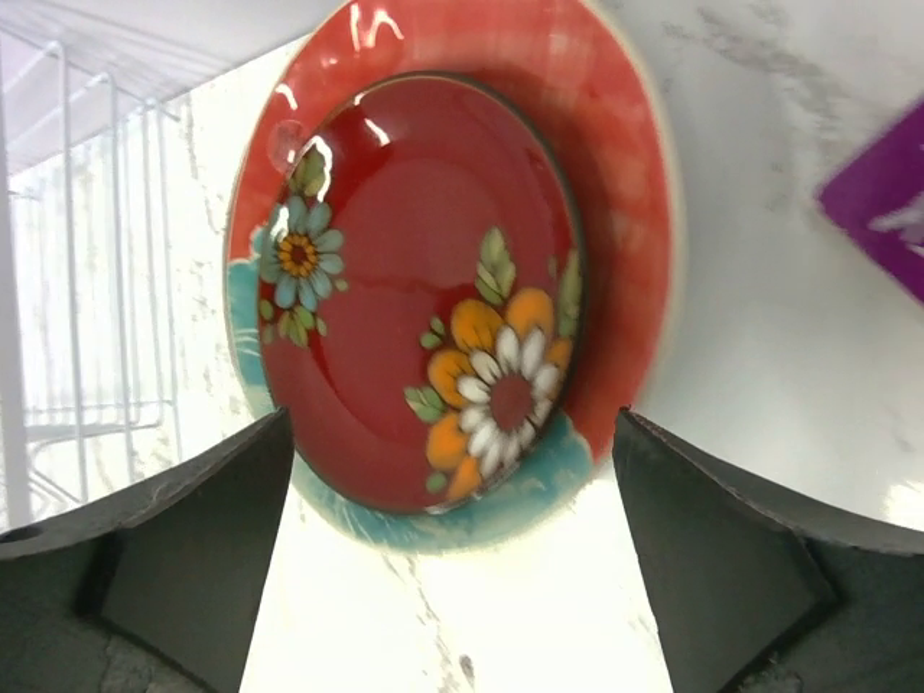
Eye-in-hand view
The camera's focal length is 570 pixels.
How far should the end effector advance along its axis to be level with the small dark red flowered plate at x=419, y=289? 73 mm
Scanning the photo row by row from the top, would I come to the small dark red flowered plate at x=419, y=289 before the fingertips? yes
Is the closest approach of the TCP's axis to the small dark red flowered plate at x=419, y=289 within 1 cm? no
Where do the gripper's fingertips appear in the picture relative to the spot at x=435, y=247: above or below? below
